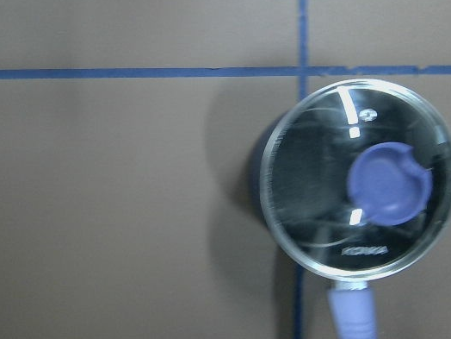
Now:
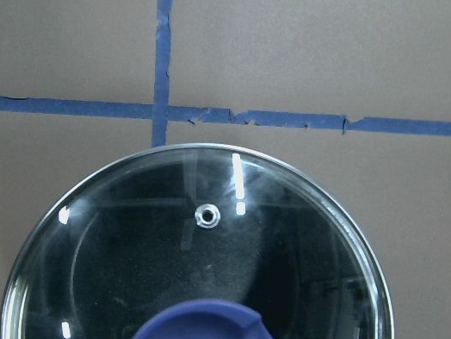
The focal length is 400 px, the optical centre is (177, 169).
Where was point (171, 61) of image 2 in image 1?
[307, 39]
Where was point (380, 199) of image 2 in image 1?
[440, 116]
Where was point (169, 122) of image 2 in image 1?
[308, 77]
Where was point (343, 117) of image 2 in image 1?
[415, 67]
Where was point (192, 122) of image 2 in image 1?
[321, 75]
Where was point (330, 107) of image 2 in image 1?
[406, 60]
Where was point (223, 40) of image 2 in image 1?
[338, 23]
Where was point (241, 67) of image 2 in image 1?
[350, 39]
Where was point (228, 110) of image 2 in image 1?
[343, 67]
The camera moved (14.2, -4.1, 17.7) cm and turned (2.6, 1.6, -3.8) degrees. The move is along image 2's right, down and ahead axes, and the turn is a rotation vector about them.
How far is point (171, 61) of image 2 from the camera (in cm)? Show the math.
In image 1: (307, 39)
Lens distortion: small
Corrected for the turn = (307, 39) rotated by (-2.6, -1.6, 3.8) degrees = (301, 68)
Parallax in x = 301 - 171 = 130 px
Pixels from centre = 301 - 177 = 124 px
Depth = (focal length * move right - pixels from centre * move ahead) / parallax = (400 * 14.2 - 124 * 17.7) / 130 = (5680 - 2194.8) / 130 = 3485.2 / 130 = 26.8 cm
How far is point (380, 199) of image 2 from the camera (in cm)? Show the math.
In image 1: (440, 116)
Lens distortion: small
Corrected for the turn = (440, 116) rotated by (-2.6, -1.6, 3.8) degrees = (426, 152)
Parallax in y = 152 - 199 = -47 px
Pixels from centre = 152 - 169 = -17 px
Depth = (focal length * move down - pixels from centre * move ahead) / parallax = (400 * (-4.1) - (-17) * 17.7) / (-47) = (-1640 - (-300.9)) / (-47) = -1339.1 / (-47) = 28.5 cm
